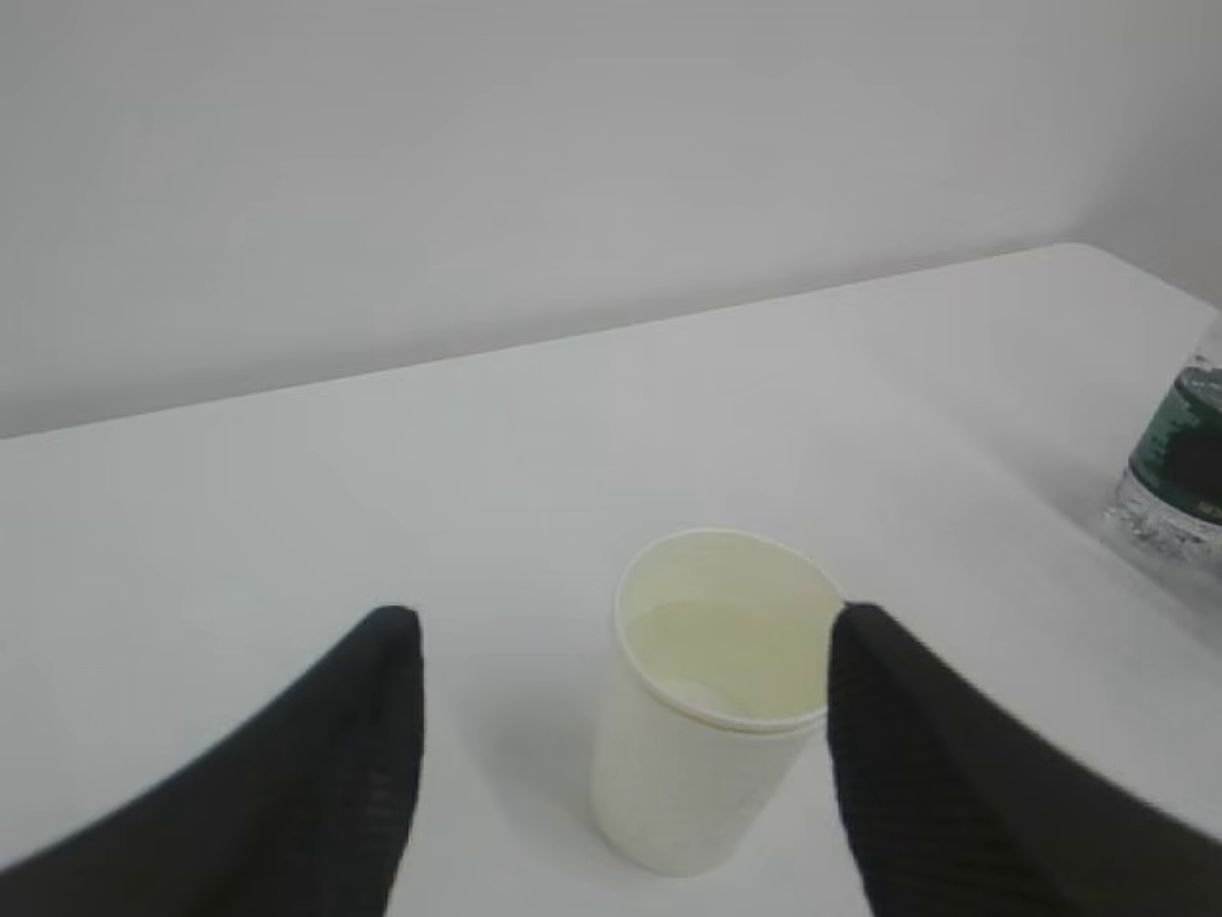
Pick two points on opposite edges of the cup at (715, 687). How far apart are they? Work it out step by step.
True span: about 10.3 cm
Edges: (686, 873), (740, 533)
Apparent span = sqrt((740 - 686)^2 + (873 - 533)^2) = 344 px
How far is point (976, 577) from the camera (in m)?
0.436
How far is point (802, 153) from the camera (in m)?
0.583
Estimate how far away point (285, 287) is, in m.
0.443
